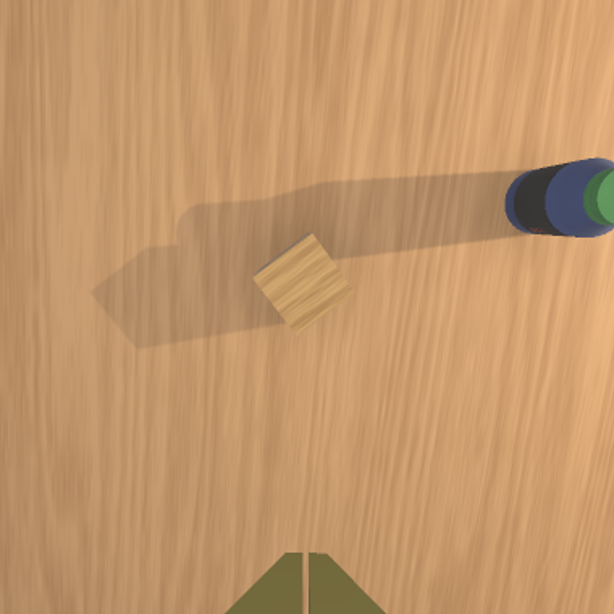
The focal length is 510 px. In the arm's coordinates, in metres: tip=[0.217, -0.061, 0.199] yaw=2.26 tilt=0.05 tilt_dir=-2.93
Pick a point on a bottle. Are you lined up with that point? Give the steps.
Bottle: at (579, 197)
Spot straight below the gripper: (297, 321)
Offset right in the image ≈ 0.154 m
Offset up in the image ≈ 0.075 m
Image right, in the arm's axes = (cos(yaw), sin(yaw)) = (cos(2.26), sin(2.26)) = (-0.636, 0.772)
Image up, in the arm's axes = (-sin(yaw), cos(yaw)) = (-0.772, -0.636)
Move = offset right · image right + offset up · image up = 0.154 · (-0.636, 0.772) + 0.075 · (-0.772, -0.636) = (-0.156, 0.071) m
New position = tip + move = (0.217, -0.061) + (-0.156, 0.071) = (0.061, 0.010) m
Length of the move = √((-0.156)² + 0.071²) = 0.171 m
Lined up (within 0.02 m)? 0.171 ≥ 0.02, so no
